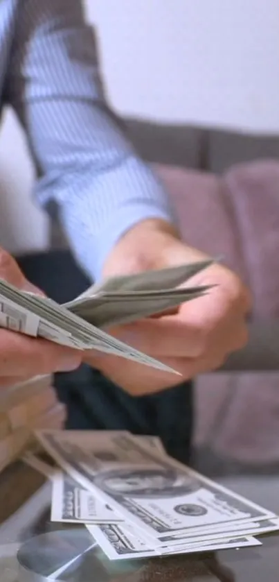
Between the hundred dollar bill at column 146, row 485 and the shirt cuff at column 111, row 211, what's the distance?
10.7 inches.
Along the optical axis, what's the offset from the hundred dollar bill at column 146, row 485 to the shirt cuff at column 111, row 211?
8.0 inches.
Looking at this photo, what's the depth of pixel column 210, row 450?
27.8 inches.
What's the range from the camera to pixel column 219, row 336?
26.7 inches.
Distance from pixel column 219, row 336 to pixel column 104, row 390?
4.7 inches.
What distance is pixel column 104, row 390 from the camera at?
29.8 inches.
